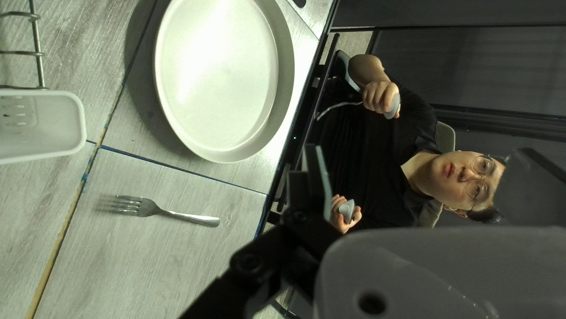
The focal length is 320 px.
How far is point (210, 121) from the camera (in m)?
0.44
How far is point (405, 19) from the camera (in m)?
1.48
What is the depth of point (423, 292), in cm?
6.6
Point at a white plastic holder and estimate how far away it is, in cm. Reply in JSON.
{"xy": [42, 125], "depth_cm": 27.4}
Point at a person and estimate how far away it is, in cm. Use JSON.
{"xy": [383, 148], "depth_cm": 86.2}
